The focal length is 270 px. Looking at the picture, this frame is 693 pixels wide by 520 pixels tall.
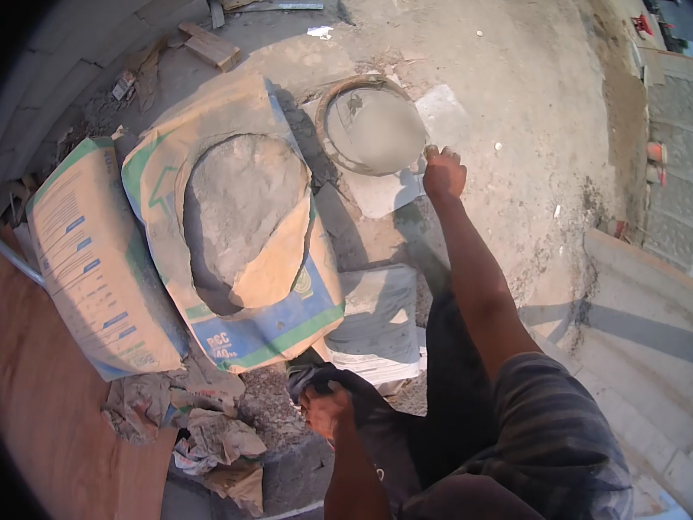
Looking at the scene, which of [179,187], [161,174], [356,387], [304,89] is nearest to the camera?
[161,174]

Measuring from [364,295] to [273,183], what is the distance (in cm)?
43.2

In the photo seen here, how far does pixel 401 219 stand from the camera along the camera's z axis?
89.1 cm

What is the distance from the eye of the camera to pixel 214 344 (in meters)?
0.528

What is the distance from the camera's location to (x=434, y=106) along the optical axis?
2.414 ft

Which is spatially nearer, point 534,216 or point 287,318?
point 287,318

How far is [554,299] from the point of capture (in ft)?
4.585

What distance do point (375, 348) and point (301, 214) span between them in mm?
527

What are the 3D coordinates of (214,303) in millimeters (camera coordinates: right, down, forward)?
(-320, 102, 583)

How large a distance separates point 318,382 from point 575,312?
2.258 metres

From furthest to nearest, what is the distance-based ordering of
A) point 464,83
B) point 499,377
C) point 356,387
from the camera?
point 464,83
point 356,387
point 499,377

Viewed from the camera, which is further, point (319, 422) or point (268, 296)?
point (268, 296)

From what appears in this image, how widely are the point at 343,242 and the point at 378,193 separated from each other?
0.203 m

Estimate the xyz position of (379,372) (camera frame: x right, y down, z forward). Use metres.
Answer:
(0.117, 0.423, 0.940)

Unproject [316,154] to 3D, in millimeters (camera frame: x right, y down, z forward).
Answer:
(-88, -297, 713)

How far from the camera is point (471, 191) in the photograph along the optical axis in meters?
0.986

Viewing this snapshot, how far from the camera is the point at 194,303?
0.517 m

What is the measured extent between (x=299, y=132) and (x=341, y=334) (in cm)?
62.7

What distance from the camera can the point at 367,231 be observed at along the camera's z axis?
897mm

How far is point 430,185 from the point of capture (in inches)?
18.93

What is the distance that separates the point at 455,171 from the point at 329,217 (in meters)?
0.450

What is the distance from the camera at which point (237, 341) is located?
1.804ft

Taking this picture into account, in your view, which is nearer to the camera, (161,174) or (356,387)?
(161,174)
